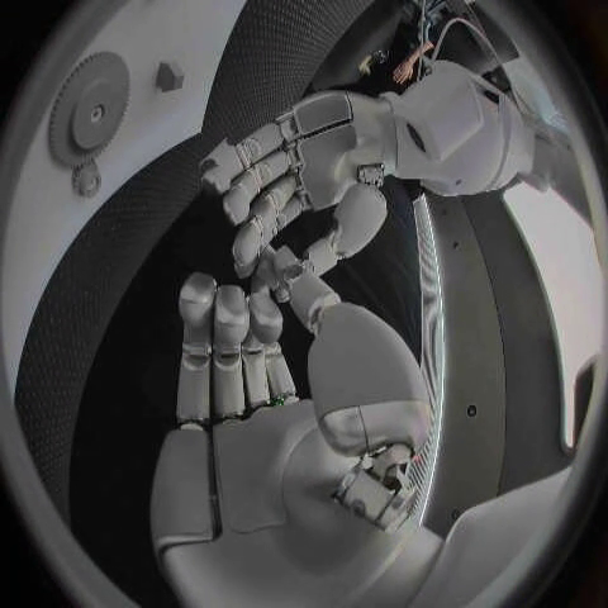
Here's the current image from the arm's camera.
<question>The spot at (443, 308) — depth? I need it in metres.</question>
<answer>1.66 m.</answer>
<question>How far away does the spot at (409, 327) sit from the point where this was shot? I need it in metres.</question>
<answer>1.52 m.</answer>
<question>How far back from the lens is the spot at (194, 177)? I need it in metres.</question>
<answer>0.22 m.</answer>
